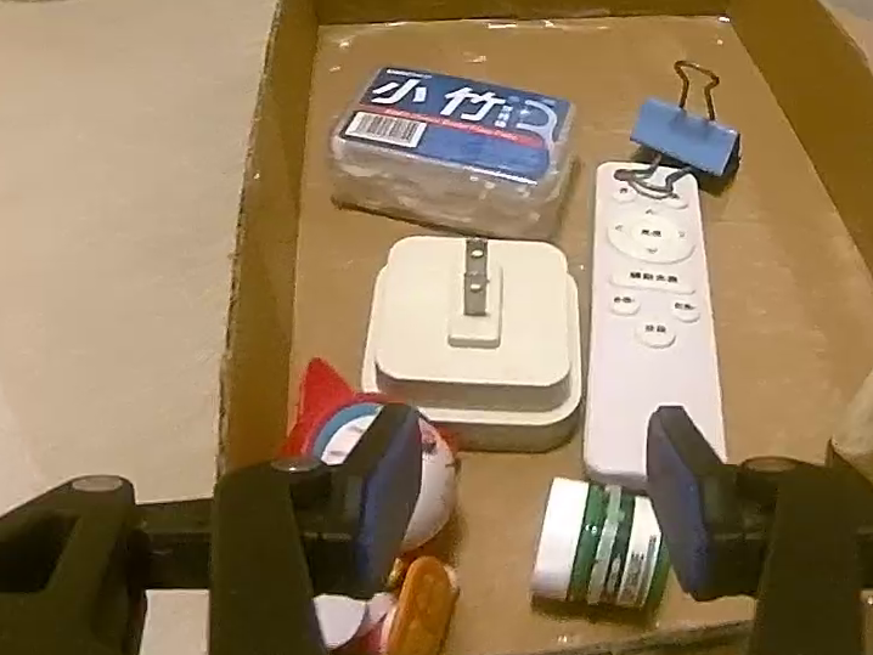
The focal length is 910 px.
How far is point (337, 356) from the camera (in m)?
0.281
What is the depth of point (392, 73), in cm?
34.5
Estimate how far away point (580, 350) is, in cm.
28.3
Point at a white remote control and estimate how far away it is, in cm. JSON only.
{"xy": [653, 342], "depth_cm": 27.0}
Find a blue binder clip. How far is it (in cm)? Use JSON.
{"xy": [686, 139], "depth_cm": 34.8}
